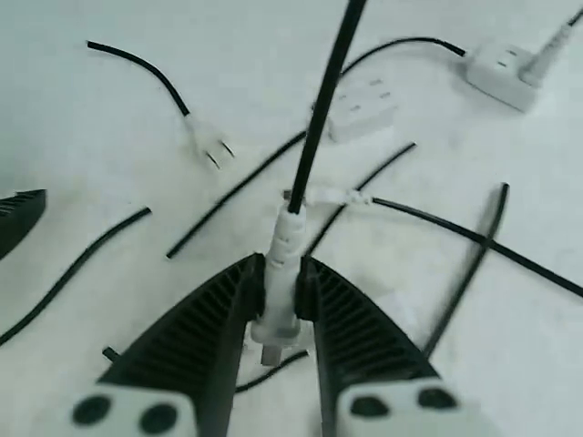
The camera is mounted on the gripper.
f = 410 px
Q1. Estimate the camera's range to the white plug @ 283,238.
A) 7 centimeters
B) 13 centimeters
C) 24 centimeters
D) 45 centimeters
A1. B

Q2. Estimate the camera's range to the spot at 15,219.
A) 25 centimeters
B) 13 centimeters
A2. A

Q3. Estimate the camera's range to the spot at 469,61.
A) 30 centimeters
B) 17 centimeters
A3. A

Q4. Estimate the camera's range to the spot at 234,196.
A) 47 centimeters
B) 28 centimeters
A4. B

Q5. Estimate the camera's range to the spot at 409,423.
A) 7 centimeters
B) 14 centimeters
A5. A

Q6. Estimate the camera's range to the spot at 569,147.
A) 14 centimeters
B) 53 centimeters
C) 7 centimeters
D) 27 centimeters
A6. D

